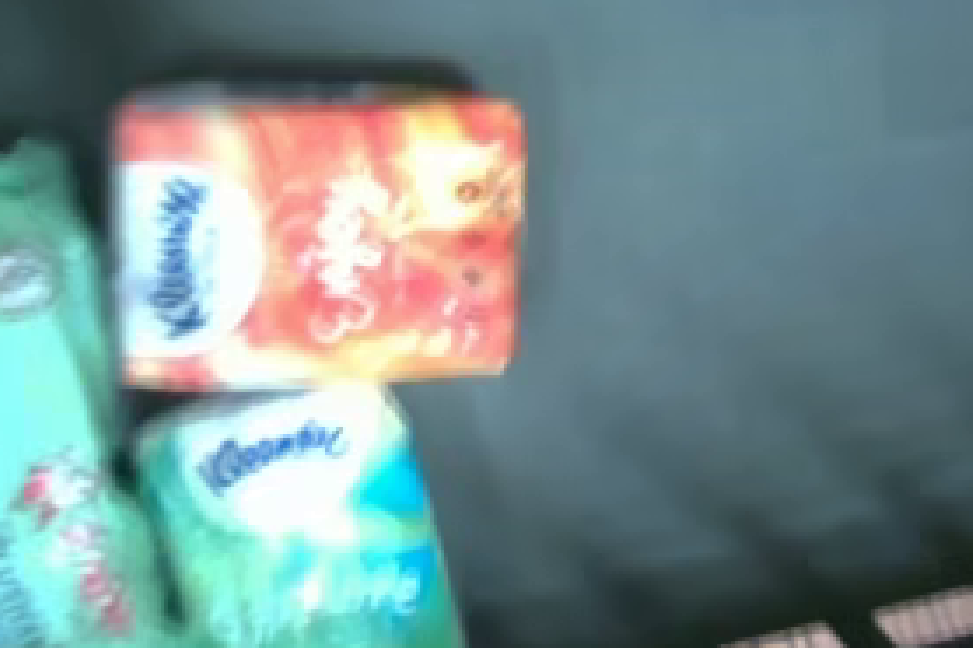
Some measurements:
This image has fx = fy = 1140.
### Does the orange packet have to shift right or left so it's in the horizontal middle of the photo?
right

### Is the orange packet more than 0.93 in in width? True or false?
true

